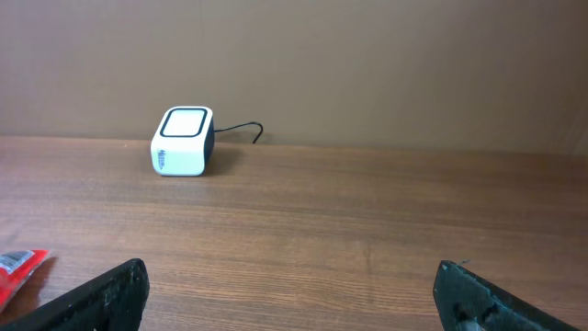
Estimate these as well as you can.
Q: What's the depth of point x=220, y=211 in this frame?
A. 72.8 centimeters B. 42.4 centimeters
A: B
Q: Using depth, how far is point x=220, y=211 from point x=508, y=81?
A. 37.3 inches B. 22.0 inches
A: B
